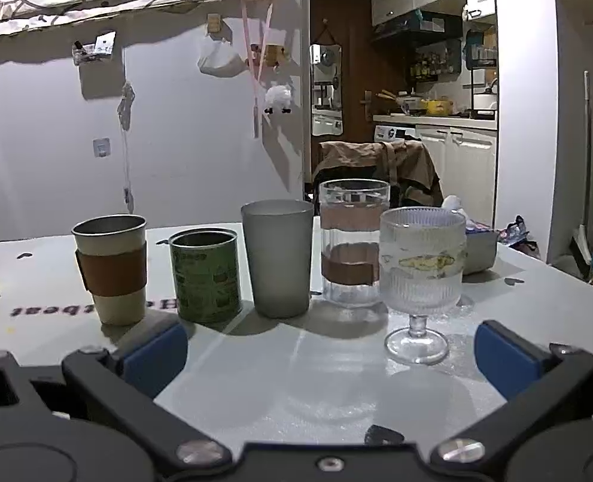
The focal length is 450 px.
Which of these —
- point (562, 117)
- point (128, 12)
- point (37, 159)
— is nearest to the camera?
point (128, 12)

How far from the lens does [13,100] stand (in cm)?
118.0

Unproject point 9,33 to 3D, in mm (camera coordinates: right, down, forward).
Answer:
(-923, -626, 1081)

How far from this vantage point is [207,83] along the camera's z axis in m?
1.310

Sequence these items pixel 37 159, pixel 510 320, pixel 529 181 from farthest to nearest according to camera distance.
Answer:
pixel 529 181 → pixel 37 159 → pixel 510 320

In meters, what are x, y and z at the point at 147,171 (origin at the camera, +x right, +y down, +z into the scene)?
(-0.474, -0.213, 1.348)

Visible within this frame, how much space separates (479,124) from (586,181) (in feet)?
2.234

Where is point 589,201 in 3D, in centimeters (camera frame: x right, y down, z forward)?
(119.2, -14.8, 153.9)

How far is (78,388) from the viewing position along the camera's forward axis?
7.8 centimetres

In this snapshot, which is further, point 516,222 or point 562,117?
point 516,222

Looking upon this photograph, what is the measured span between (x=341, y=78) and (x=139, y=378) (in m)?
3.633

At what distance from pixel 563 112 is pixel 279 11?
1194 millimetres

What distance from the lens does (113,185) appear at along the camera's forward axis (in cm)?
133.6

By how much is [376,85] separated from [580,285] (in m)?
3.327

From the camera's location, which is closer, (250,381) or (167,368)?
(167,368)

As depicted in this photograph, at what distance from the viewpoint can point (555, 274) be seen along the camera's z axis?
518mm

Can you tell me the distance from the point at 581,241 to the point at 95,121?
74.70 inches

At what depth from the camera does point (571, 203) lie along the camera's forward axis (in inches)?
64.44

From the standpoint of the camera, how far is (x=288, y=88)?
4.434 ft

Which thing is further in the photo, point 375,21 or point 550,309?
point 375,21

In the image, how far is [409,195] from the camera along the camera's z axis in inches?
59.05

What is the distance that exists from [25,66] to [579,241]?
2196mm

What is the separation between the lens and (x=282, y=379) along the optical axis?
1.149ft
